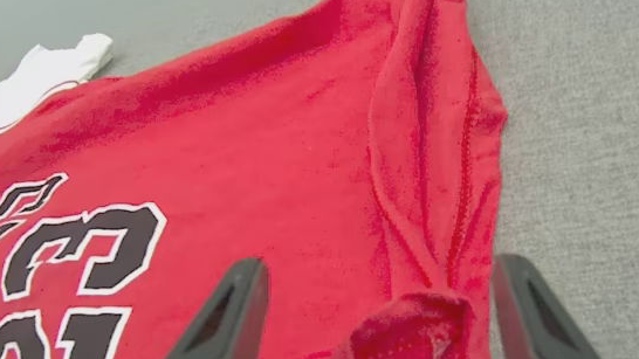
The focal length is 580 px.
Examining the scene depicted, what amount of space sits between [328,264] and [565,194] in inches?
3.18

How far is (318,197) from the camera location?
21.7 cm

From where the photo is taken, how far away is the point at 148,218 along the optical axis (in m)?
0.240

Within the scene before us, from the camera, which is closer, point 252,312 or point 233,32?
point 252,312

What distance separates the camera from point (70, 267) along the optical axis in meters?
0.237

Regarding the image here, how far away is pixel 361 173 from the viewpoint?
21.7 centimetres

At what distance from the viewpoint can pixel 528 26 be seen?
0.247 m

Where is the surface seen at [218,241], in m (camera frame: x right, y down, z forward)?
(-0.037, 0.023, 0.217)

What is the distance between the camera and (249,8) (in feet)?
1.243

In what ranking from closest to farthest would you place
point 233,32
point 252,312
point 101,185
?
point 252,312 → point 101,185 → point 233,32

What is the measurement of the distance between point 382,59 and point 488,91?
54 mm

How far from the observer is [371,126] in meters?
0.207

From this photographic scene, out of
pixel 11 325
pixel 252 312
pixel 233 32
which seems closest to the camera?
pixel 252 312

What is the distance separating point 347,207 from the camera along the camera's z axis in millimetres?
208

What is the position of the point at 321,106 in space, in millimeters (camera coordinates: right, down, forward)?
(1, -30, 251)

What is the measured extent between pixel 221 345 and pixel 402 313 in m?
0.055

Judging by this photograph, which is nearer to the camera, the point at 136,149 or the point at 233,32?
the point at 136,149

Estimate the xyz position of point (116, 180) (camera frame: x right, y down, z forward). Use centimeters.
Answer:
(-9.1, 0.1, 26.8)

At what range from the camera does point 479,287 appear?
6.56 inches

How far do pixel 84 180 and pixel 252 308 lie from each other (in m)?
0.207

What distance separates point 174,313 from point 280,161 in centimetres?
7.3

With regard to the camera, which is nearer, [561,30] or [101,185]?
[561,30]

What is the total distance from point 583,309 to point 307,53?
173mm
